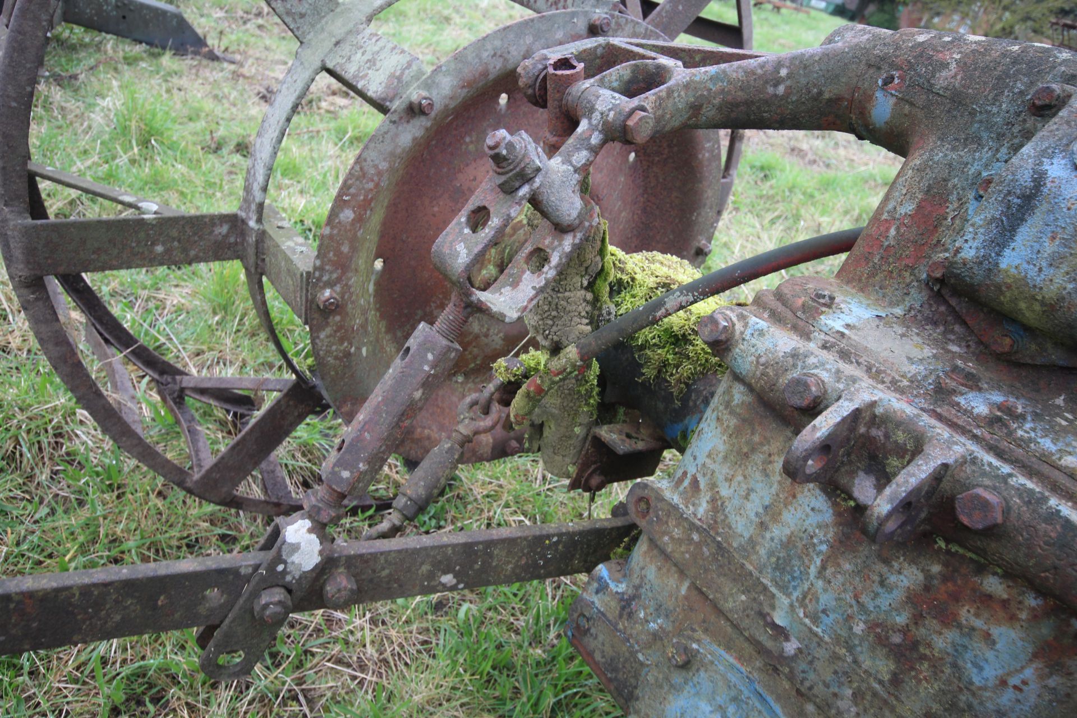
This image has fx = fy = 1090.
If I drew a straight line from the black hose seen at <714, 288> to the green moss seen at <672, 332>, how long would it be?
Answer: distance from the black hose seen at <714, 288> to the green moss seen at <672, 332> is roughly 13 centimeters
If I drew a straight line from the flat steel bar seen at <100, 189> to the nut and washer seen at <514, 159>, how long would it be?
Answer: distance from the flat steel bar seen at <100, 189> to the nut and washer seen at <514, 159> is roughly 90 centimeters
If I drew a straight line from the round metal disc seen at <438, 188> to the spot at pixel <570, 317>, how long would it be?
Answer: distance from the round metal disc seen at <438, 188> to the spot at pixel <570, 317> is roughly 30 centimeters
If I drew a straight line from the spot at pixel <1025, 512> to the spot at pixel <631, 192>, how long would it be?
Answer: distance from the spot at pixel <1025, 512> to the spot at pixel <631, 192> is roughly 90 centimeters
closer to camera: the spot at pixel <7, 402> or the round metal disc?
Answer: Between the spot at pixel <7, 402> and the round metal disc, the one that comes first in depth is the round metal disc.
